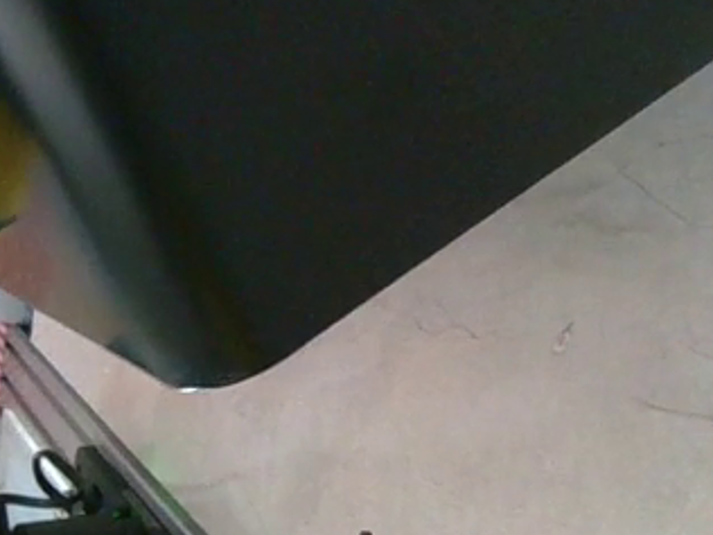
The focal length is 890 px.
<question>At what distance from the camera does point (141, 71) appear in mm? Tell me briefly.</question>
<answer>Maybe 100 mm.</answer>
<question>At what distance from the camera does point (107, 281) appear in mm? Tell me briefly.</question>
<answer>Maybe 116 mm.</answer>
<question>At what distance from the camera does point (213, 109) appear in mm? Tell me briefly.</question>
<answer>Maybe 105 mm.</answer>
